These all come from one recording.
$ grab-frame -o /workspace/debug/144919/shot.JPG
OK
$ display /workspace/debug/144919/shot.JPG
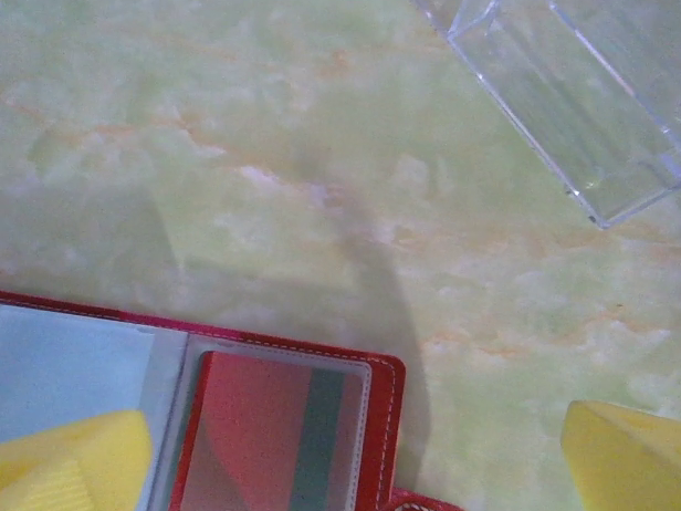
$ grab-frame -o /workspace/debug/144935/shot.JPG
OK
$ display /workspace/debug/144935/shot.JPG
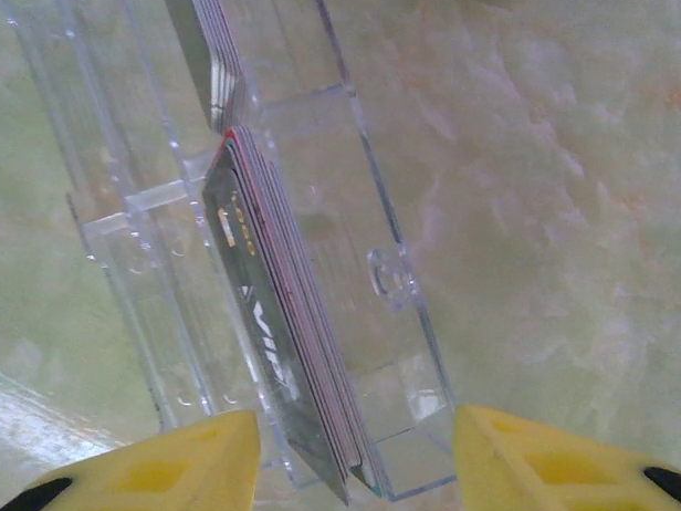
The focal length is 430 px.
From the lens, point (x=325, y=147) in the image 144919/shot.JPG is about 17 cm away.
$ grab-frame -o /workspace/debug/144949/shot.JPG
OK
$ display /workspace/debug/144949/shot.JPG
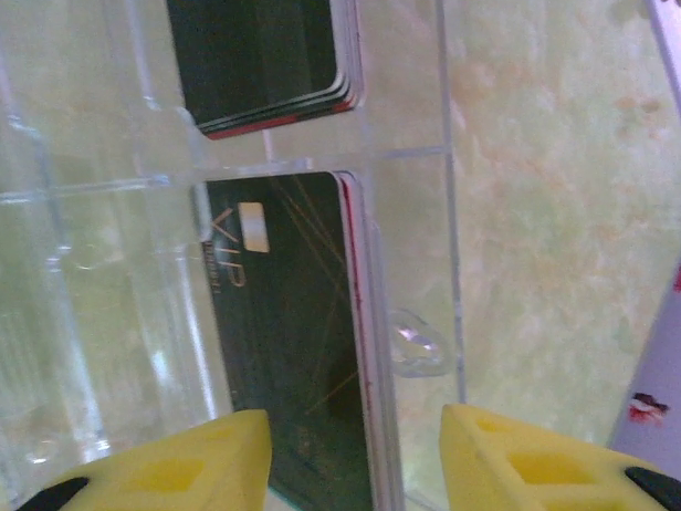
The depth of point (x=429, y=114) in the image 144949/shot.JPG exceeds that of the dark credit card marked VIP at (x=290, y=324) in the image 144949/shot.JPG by 13 cm.
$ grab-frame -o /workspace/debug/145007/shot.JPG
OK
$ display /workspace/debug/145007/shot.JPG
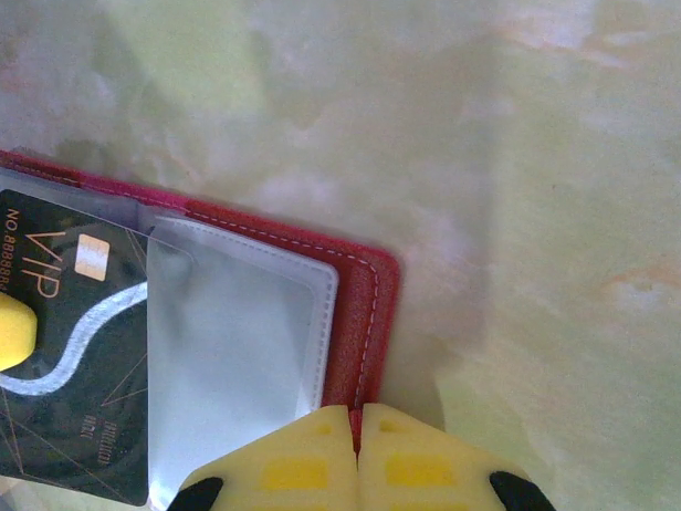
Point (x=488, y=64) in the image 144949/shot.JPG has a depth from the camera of 24 cm.
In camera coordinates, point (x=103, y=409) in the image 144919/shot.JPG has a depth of 13 cm.
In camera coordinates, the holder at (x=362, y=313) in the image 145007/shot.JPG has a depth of 9 cm.
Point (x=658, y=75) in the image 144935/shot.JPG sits 21 cm from the camera.
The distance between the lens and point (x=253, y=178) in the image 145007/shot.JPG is 10 cm.
